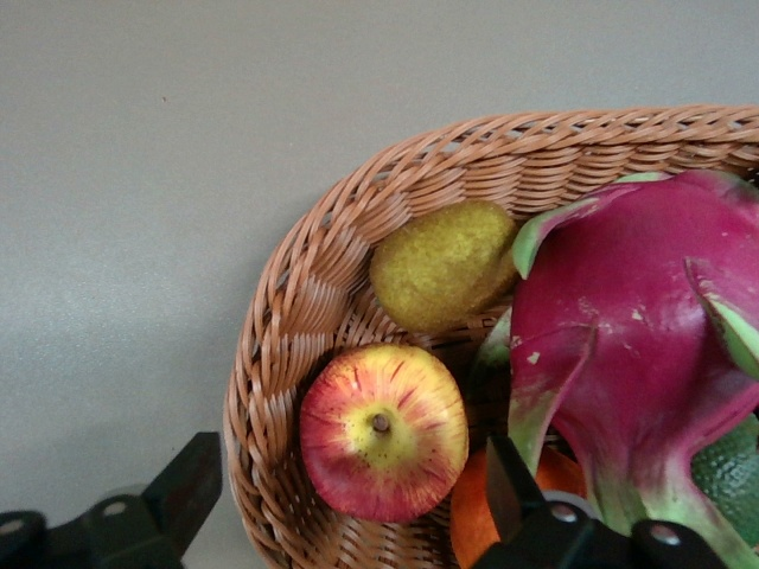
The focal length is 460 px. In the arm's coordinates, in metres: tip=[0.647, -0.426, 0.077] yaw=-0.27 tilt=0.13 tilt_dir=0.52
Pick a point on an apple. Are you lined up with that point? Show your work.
Apple: pixel (383, 417)
Spot straight below the gripper: (353, 453)
Gap right in the image ≈ 0.011 m
Gap up in the image ≈ 0.013 m
Image right, in the arm's axes = (cos(yaw), sin(yaw)) = (cos(-0.27), sin(-0.27)) = (0.964, -0.267)
Image up, in the arm's axes = (-sin(yaw), cos(yaw)) = (0.267, 0.964)
Move = gap right · image right + gap up · image up = 0.011 · (0.964, -0.267) + 0.013 · (0.267, 0.964) = (0.014, 0.010) m
Goal = tip + move = (0.647, -0.426) + (0.014, 0.010) = (0.661, -0.416) m
Length of the move = √(0.014² + 0.010²) = 0.017 m
Lined up (within 0.02 m)? 0.017 < 0.02, so yes
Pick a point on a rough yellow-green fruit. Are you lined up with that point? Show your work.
Rough yellow-green fruit: pixel (441, 267)
Spot straight below the gripper: (353, 453)
Gap right in the image ≈ 0.036 m
Gap up in the image ≈ 0.070 m
Image right, in the arm's axes = (cos(yaw), sin(yaw)) = (cos(-0.27), sin(-0.27)) = (0.964, -0.267)
Image up, in the arm's axes = (-sin(yaw), cos(yaw)) = (0.267, 0.964)
Move = gap right · image right + gap up · image up = 0.036 · (0.964, -0.267) + 0.070 · (0.267, 0.964) = (0.053, 0.058) m
Goal = tip + move = (0.647, -0.426) + (0.053, 0.058) = (0.700, -0.368) m
Length of the move = √(0.053² + 0.058²) = 0.079 m
Lined up (within 0.02 m)? 0.079 ≥ 0.02, so no
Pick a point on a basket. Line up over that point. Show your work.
Basket: pixel (530, 162)
Spot straight below the gripper: (353, 453)
Gap right in the image ≈ 0.076 m
Gap up in the image ≈ 0.114 m
Image right, in the arm's axes = (cos(yaw), sin(yaw)) = (cos(-0.27), sin(-0.27)) = (0.964, -0.267)
Image up, in the arm's axes = (-sin(yaw), cos(yaw)) = (0.267, 0.964)
Move = gap right · image right + gap up · image up = 0.076 · (0.964, -0.267) + 0.114 · (0.267, 0.964) = (0.104, 0.090) m
Goal = tip + move = (0.647, -0.426) + (0.104, 0.090) = (0.751, -0.336) m
Length of the move = √(0.104² + 0.090²) = 0.138 m
Lined up already (within 0.02 m)? 0.138 ≥ 0.02, so no
